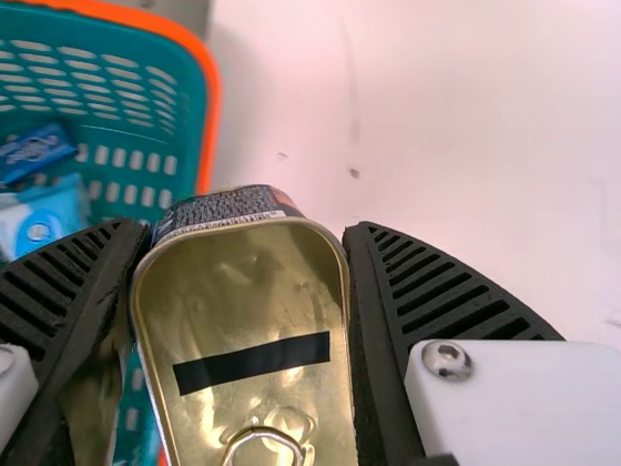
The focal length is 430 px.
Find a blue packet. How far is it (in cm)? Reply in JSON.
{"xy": [27, 154], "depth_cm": 42.3}
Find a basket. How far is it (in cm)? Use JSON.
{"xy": [17, 58], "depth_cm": 34.3}
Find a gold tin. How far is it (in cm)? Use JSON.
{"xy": [238, 415], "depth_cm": 10.9}
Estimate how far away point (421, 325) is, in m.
0.083
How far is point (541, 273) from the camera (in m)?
0.353
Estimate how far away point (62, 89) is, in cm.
38.9
